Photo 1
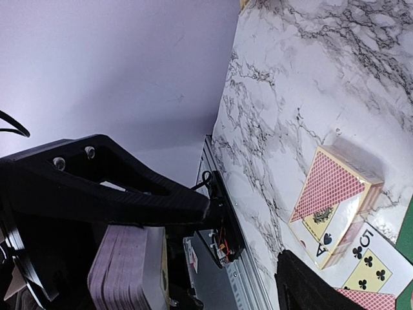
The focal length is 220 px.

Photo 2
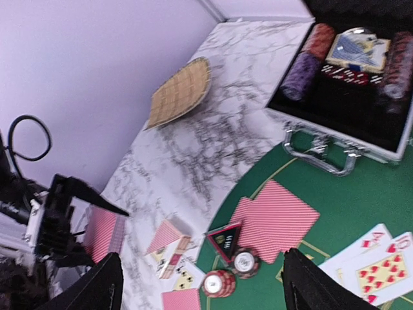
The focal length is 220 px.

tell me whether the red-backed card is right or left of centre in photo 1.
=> Right
